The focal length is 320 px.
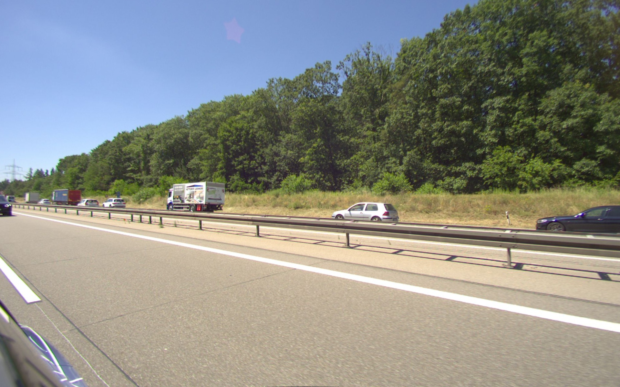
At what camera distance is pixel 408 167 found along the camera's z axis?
42.3 meters

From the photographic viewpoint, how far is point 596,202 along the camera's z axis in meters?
21.1

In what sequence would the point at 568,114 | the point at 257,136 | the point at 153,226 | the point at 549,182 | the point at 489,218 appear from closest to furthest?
the point at 153,226, the point at 489,218, the point at 549,182, the point at 568,114, the point at 257,136

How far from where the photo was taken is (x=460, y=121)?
3996 cm

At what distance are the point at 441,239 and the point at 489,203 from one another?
22302mm

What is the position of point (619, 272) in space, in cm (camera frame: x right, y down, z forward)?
(580, 144, 594)

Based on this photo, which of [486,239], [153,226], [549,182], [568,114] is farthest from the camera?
[568,114]

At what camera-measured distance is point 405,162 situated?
40153 mm

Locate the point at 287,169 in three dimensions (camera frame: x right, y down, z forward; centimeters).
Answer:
(-318, -405, 5749)

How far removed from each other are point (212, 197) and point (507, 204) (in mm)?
27542

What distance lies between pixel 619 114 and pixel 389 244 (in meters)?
32.6

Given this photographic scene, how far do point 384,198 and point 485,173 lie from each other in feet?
34.3

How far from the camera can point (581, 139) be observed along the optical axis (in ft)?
107

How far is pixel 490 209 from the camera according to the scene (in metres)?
25.2

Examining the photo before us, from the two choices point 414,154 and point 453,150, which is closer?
point 453,150

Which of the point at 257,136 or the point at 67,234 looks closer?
the point at 67,234

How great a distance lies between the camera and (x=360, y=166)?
2176 inches

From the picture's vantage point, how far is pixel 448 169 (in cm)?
3927

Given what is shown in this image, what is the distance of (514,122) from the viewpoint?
32.8 metres

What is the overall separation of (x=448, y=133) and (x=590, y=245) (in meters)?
40.1

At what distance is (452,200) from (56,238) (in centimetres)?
2717

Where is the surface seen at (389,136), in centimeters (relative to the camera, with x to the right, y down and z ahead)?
(1125, -724, 4301)

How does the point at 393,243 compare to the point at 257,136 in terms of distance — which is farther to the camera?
the point at 257,136
